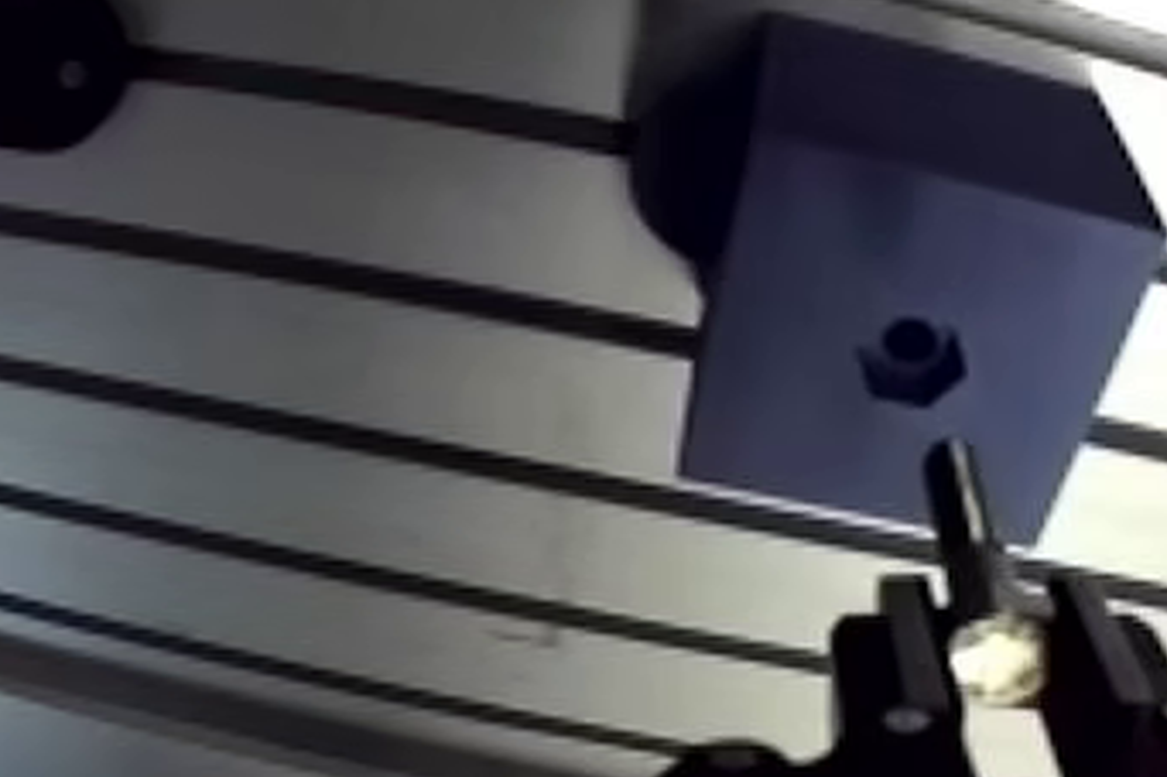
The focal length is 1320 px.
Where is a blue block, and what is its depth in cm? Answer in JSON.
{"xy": [819, 224], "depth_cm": 22.2}
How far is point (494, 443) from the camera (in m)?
0.341
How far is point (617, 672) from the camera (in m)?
0.395
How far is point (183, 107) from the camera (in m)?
0.283
